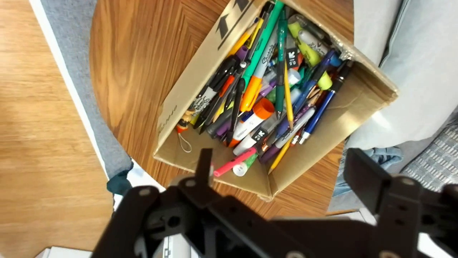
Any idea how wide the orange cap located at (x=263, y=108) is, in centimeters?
About 2.8 cm, judging by the image.

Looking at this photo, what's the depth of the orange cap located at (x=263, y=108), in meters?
I'd say 0.367 m.

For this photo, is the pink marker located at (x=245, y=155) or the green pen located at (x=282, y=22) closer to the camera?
The green pen is closer to the camera.

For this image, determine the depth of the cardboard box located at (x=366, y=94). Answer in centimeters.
It's about 34.1 cm away.

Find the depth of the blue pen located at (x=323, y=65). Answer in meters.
Somewhere near 0.333 m.

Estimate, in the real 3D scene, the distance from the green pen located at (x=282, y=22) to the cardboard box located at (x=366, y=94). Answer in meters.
Estimated: 0.146 m.

